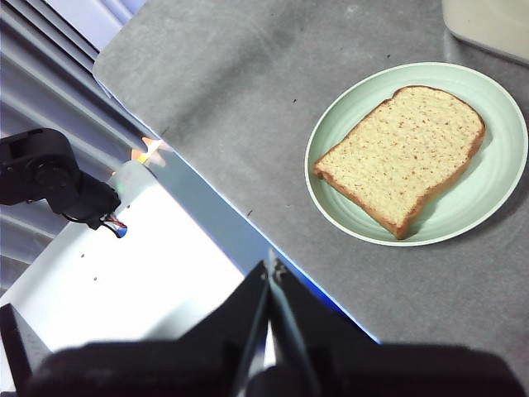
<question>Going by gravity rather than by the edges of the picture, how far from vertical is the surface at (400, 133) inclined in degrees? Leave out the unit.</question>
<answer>87</answer>
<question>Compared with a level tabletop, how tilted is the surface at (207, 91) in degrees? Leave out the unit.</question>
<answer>0</answer>
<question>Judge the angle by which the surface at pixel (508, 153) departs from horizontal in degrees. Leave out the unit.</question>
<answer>42</answer>
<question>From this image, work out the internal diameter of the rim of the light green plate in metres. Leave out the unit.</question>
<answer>0.190</answer>
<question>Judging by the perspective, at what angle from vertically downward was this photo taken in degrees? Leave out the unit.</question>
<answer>36</answer>
